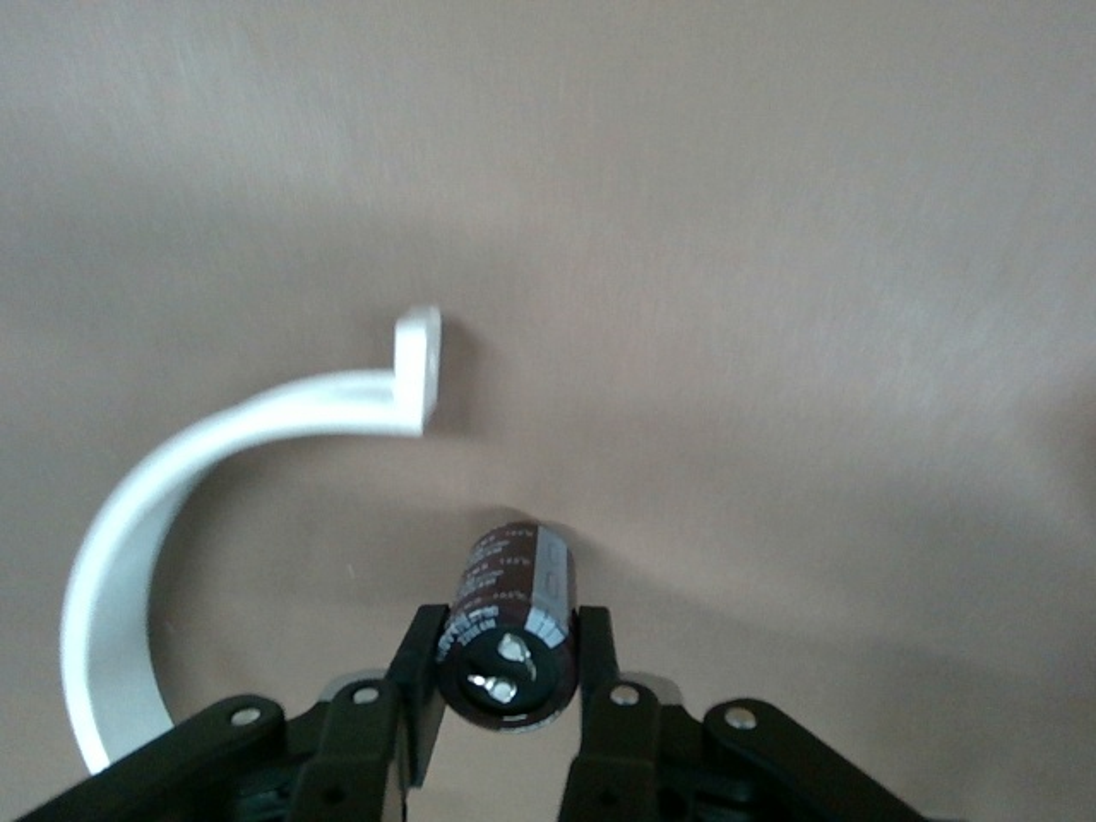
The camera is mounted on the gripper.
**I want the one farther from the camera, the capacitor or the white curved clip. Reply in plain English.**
In this photo, of the capacitor and the white curved clip, the more distant one is the white curved clip.

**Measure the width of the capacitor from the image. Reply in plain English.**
In reality, the capacitor is 1.0 in wide.

